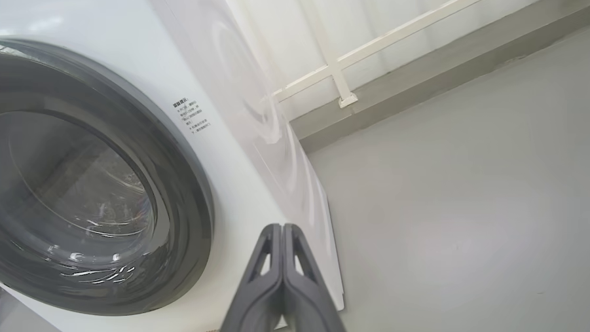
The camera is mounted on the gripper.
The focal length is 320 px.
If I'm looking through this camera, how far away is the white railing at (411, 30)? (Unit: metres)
1.116
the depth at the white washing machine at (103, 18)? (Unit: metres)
0.349
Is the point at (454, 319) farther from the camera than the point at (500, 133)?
nope
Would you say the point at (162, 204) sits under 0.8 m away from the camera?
yep
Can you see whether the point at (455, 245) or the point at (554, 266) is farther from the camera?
point at (455, 245)
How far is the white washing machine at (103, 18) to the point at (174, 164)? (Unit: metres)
0.187
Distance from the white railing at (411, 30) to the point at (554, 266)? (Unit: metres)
0.867
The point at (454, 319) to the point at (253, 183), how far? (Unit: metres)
0.379
